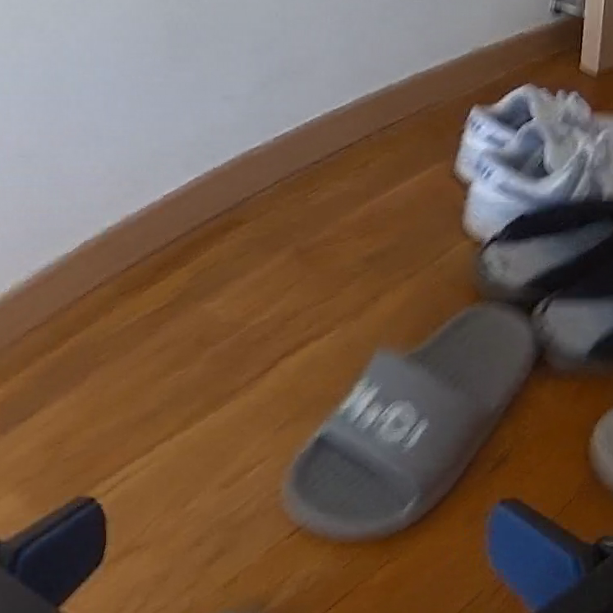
Imagine someone sliding the wooden skirting board at (315,140) over to the grey slide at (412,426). Right or left, in the image? -> right
To reach the grey slide in this image, which way should the wooden skirting board at (315,140) go vertically? -> down
Is the grey slide too wide to be grasped by fingers that can open only to 4 cm? True or false? -> True.
The wooden skirting board at (315,140) is fixed. To meet it, should the grey slide go farther from the camera or closer to the camera? Reply with one of those two words. -> farther
